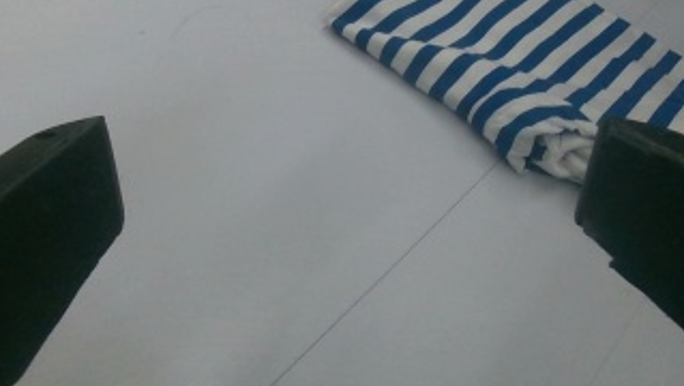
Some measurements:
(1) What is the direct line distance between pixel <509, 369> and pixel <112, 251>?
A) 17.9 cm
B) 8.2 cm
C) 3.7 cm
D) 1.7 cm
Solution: A
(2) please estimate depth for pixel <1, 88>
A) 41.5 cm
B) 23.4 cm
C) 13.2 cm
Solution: B
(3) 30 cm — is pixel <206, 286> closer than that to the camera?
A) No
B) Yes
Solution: B
